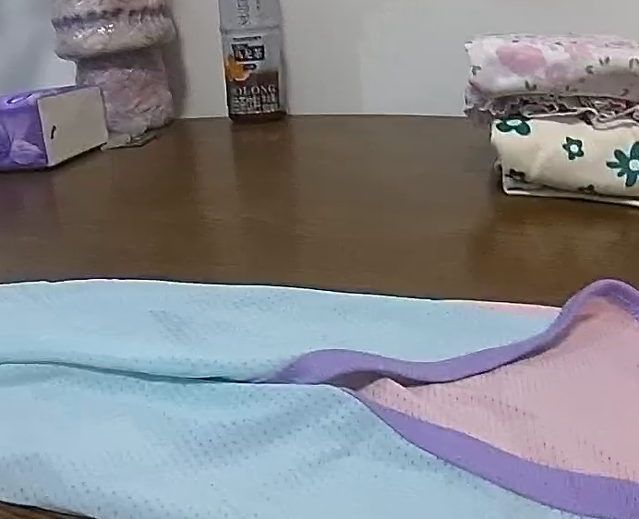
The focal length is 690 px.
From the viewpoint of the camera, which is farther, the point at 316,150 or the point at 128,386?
the point at 316,150

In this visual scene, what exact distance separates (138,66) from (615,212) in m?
0.514

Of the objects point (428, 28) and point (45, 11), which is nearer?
point (428, 28)

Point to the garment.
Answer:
(194, 418)

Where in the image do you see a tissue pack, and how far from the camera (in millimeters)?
(23,132), 587 millimeters

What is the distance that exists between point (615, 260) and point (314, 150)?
307mm

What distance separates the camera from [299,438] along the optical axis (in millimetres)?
211

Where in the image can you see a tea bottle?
(251, 30)

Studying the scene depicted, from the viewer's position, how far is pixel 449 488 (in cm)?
18.8

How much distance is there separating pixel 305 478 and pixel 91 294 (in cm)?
15.6

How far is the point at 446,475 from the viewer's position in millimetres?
193

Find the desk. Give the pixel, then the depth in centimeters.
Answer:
[415, 178], 49.3 centimeters

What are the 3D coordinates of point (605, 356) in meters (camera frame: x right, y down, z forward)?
(0.112, 0.034, 0.252)

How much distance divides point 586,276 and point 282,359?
17.7 cm

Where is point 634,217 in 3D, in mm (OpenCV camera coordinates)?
(202, -33, 411)

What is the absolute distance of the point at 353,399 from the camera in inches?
8.64

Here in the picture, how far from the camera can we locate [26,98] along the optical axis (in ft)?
1.920

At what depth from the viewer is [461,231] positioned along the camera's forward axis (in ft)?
1.289

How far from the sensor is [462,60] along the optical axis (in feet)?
2.327

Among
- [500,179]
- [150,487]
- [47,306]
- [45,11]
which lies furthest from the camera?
[45,11]

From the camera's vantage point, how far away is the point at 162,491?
0.601 ft
